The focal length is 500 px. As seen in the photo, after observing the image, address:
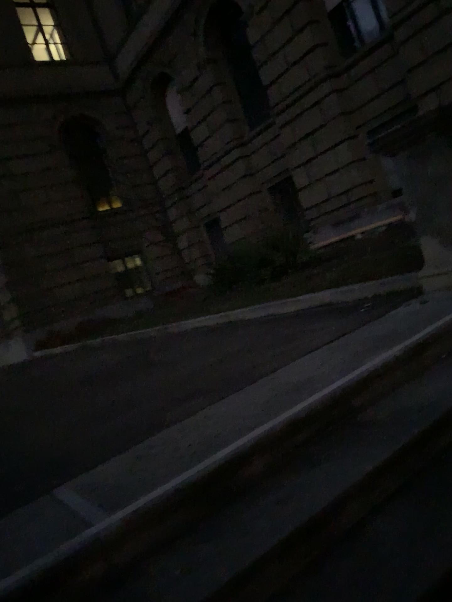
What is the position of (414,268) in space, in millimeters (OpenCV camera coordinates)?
(1471, -205, 3871)

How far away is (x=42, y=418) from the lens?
3904mm

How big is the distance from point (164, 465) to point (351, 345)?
124 cm

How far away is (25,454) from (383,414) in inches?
79.6

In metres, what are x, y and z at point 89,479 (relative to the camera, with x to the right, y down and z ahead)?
(-0.53, 0.72, 1.94)

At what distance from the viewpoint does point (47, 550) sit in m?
1.45

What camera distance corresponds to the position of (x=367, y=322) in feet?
10.1

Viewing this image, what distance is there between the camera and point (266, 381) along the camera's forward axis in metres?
2.49

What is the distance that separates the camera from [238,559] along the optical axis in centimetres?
133

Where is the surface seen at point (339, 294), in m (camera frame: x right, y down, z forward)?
(0.98, 0.00, 4.28)

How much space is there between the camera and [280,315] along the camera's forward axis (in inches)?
184

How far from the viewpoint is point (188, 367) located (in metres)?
3.87

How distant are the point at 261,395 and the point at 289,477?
0.61m

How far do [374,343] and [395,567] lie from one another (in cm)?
131

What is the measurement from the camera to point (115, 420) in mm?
2904

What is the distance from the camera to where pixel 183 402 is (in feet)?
9.02
